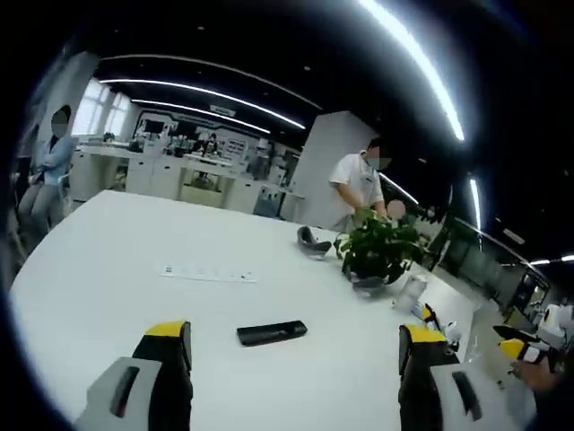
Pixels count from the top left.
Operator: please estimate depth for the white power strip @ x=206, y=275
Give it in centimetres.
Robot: 43.7
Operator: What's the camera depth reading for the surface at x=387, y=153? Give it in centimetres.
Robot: 140.0
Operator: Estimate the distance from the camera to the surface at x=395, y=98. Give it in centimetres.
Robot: 161.1
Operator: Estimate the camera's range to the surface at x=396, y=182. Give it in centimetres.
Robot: 323.9
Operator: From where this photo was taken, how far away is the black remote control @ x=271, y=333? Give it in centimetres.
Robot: 33.1
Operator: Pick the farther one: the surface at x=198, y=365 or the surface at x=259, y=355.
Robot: surface at x=259, y=355
